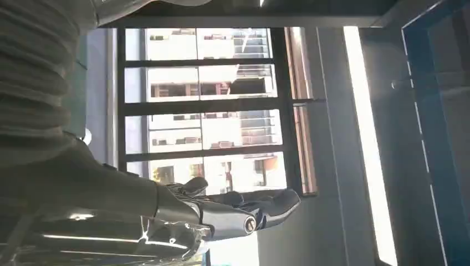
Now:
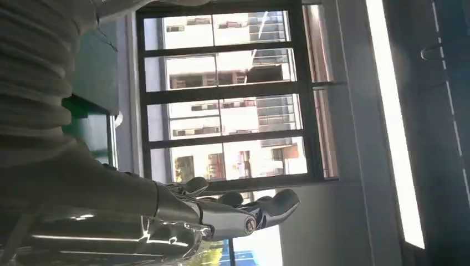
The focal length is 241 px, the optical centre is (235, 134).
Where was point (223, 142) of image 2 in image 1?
[203, 154]
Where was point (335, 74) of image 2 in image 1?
[315, 92]
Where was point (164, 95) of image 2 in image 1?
[143, 107]
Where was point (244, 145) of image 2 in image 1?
[226, 156]
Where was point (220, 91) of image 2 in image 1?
[202, 104]
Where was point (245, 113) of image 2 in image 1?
[228, 125]
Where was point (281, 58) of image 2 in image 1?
[264, 71]
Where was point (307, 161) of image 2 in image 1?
[287, 175]
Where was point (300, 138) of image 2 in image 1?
[280, 152]
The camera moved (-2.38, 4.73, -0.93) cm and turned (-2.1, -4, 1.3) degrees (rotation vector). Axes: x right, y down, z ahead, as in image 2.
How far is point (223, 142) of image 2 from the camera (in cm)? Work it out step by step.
Same point in image 1: (203, 154)
Lens distortion: small
With the camera's turn undone = (203, 154) rotated by (2.1, 4, -1.3) degrees = (220, 146)
Parallax in y = 146 − 142 = 4 px, too small to triangulate
Depth by eye ≈ 259.5 cm
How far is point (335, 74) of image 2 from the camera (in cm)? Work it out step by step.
Same point in image 1: (315, 92)
Lens distortion: small
With the camera's turn undone = (315, 92) rotated by (2.1, 4, -1.3) degrees = (334, 80)
Parallax in y = 80 − 74 = 6 px, too small to triangulate
Depth by eye ≈ 251.5 cm
